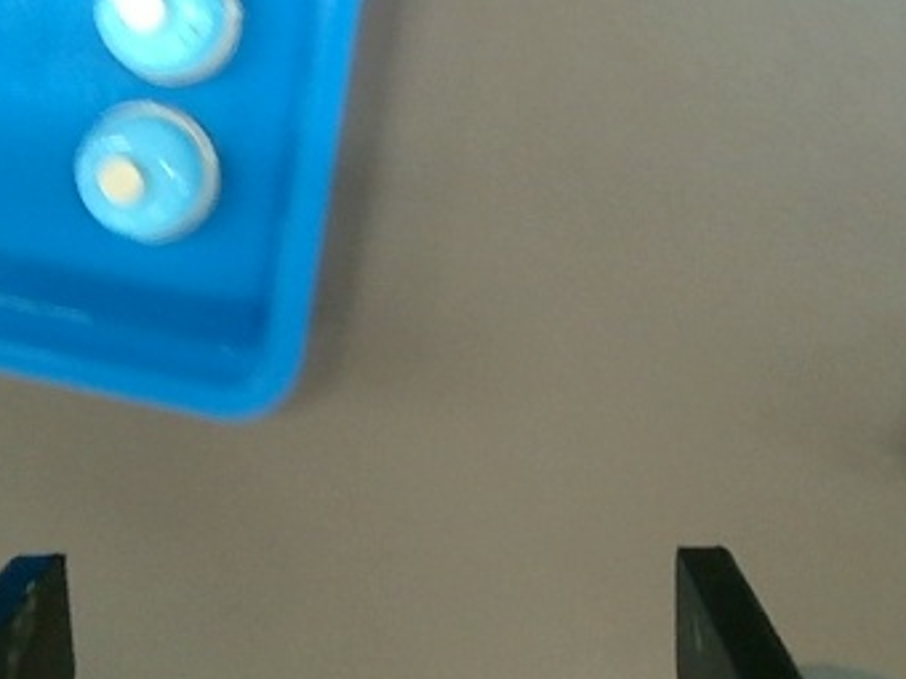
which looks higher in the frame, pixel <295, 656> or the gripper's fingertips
In the frame, the gripper's fingertips appear higher than pixel <295, 656>.
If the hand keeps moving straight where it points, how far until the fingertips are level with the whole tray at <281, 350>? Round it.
31 cm from the fingertips.
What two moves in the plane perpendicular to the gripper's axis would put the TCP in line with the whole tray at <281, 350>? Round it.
The gripper should go 6 cm left and 5 cm down.
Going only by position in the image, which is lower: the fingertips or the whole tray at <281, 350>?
The fingertips are lower in the image.
